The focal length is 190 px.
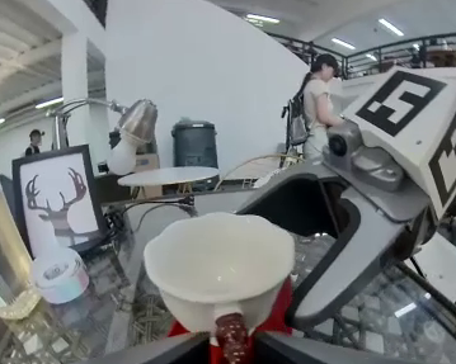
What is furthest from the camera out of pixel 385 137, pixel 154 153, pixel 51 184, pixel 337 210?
pixel 154 153

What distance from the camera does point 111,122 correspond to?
2.773 metres

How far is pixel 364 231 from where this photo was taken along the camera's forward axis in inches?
3.84

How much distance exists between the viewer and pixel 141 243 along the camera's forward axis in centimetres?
30.9

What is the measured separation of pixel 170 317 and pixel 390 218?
21.2cm

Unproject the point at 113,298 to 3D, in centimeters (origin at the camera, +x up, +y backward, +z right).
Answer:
(-13.4, -18.2, -14.2)

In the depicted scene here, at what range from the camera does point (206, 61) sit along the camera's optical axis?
2.858 metres

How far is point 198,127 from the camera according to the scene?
2.501 meters

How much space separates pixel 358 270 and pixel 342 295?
1.6 cm

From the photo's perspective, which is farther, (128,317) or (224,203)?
(224,203)

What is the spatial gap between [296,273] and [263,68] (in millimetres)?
3471

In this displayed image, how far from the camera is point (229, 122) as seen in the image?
3.051 meters

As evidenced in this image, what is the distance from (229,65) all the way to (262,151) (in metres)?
1.452

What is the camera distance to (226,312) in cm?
8.7

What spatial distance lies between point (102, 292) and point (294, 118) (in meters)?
1.693

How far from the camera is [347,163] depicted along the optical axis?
0.134 m

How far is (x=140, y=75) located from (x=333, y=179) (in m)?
3.341

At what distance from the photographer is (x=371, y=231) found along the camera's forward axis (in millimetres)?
95

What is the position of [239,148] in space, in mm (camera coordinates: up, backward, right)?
(529, -3134, 180)

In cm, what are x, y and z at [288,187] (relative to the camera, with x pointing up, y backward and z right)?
(-0.3, -17.7, 5.7)

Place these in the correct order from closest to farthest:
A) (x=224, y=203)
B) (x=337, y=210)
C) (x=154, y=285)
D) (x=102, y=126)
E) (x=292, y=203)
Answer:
(x=337, y=210) → (x=292, y=203) → (x=154, y=285) → (x=224, y=203) → (x=102, y=126)

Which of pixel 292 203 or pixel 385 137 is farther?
pixel 292 203

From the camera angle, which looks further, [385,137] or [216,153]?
[216,153]
